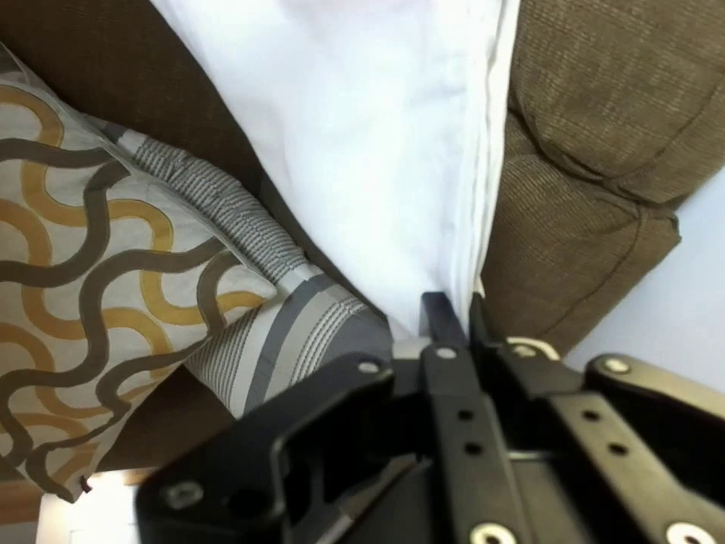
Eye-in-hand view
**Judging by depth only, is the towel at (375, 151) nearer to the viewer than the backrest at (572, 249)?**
yep

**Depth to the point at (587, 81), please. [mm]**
431 millimetres

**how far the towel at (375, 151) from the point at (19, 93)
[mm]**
571 millimetres

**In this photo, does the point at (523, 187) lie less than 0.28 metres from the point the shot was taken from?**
nope

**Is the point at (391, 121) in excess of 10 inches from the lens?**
nope

